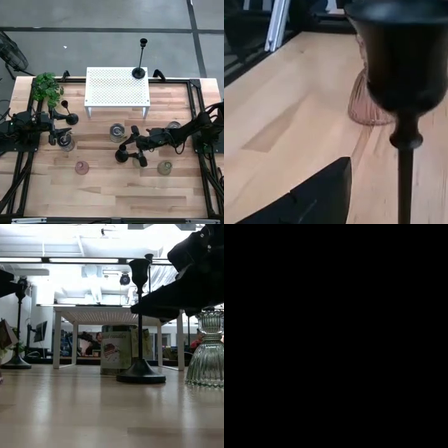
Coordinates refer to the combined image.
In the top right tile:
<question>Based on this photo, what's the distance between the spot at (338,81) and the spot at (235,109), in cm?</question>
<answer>about 14.0 cm</answer>
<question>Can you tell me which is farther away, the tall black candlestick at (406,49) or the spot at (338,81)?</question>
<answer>the spot at (338,81)</answer>
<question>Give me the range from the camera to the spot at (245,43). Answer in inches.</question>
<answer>about 22.0 in</answer>
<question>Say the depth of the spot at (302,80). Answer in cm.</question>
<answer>about 41.8 cm</answer>
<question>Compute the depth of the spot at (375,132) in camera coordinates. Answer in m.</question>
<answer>about 0.295 m</answer>
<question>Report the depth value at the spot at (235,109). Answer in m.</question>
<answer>about 0.367 m</answer>
